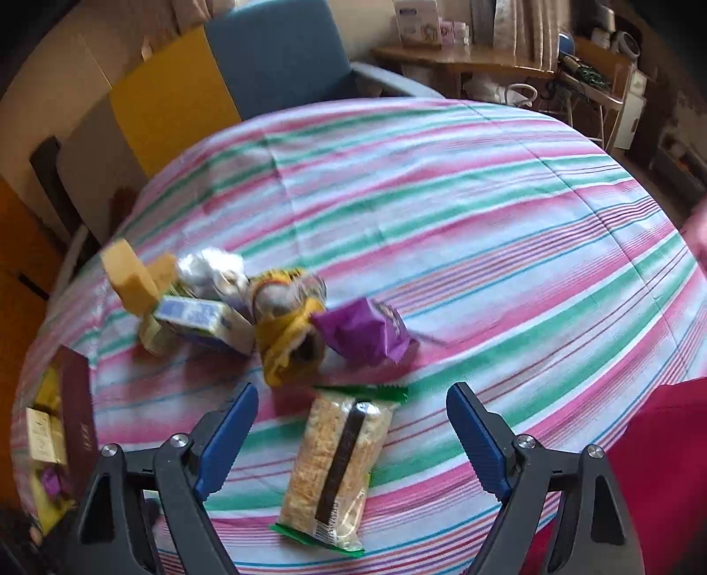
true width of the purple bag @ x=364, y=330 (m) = 0.045
